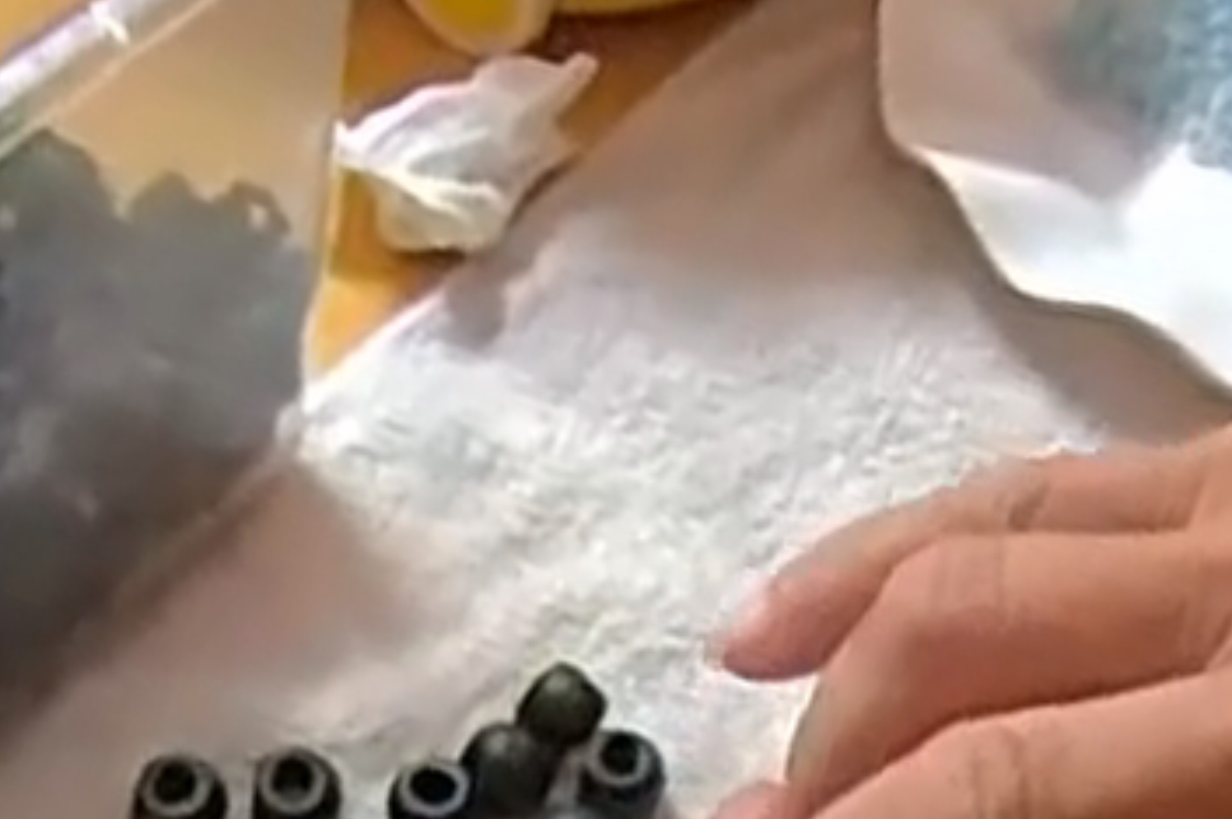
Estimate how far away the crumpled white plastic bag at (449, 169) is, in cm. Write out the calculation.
Edges: (344, 185), (594, 59)
True size ≈ 5.6 cm
Apparent size = sqrt((594 - 344)^2 + (185 - 59)^2) = 280 px
Focal length ≈ 2490 px
Distance = focal length * true size / apparent size = 2490 * 5.6 / 280 = 49.8 cm
